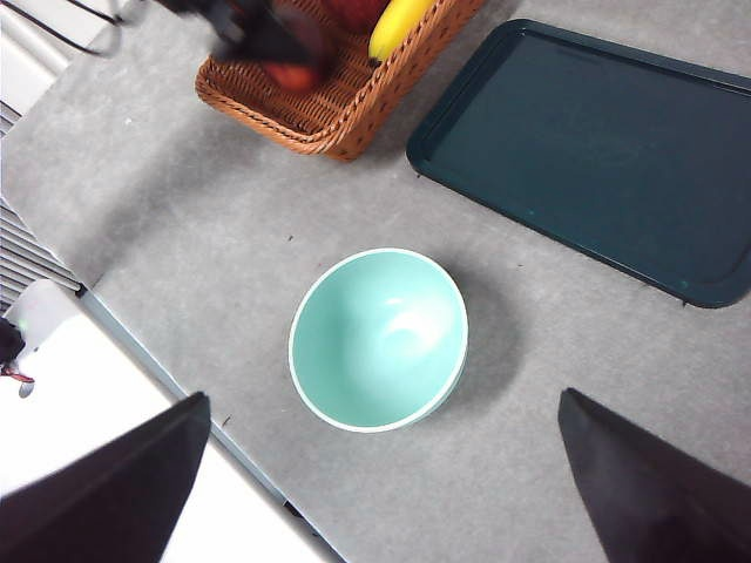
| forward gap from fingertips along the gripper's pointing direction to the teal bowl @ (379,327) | 24.7cm |
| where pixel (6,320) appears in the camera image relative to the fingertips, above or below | Above |
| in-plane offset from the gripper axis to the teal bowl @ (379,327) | 0.4cm left and 10.3cm down |
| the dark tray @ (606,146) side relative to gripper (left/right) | Right |
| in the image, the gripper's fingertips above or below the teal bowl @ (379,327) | Below |
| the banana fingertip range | 39.5cm |
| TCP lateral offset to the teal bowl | 0.4cm left |
